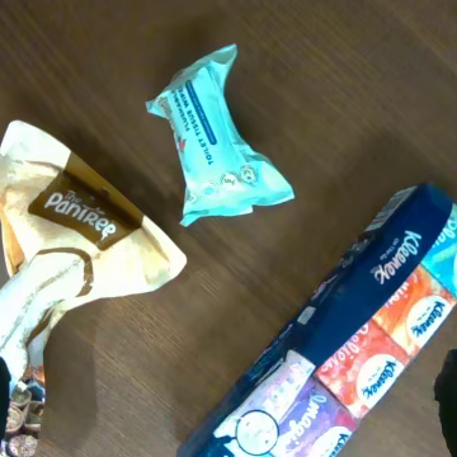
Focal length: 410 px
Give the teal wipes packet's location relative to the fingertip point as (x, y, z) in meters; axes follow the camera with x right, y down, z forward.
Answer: -0.014, -0.096, 0.187
